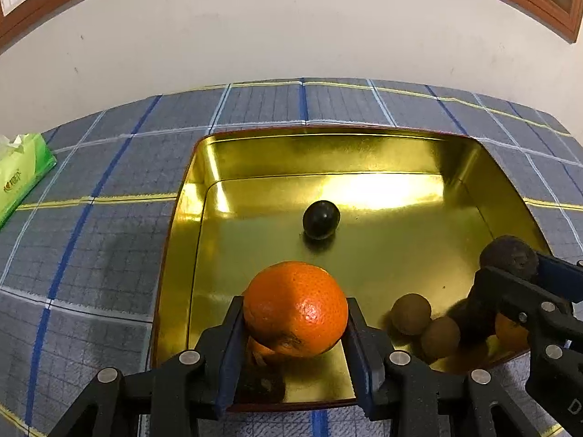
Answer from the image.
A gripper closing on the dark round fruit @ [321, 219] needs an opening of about 24mm.
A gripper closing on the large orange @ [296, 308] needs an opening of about 38mm.
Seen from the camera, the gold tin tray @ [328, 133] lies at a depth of 204mm.
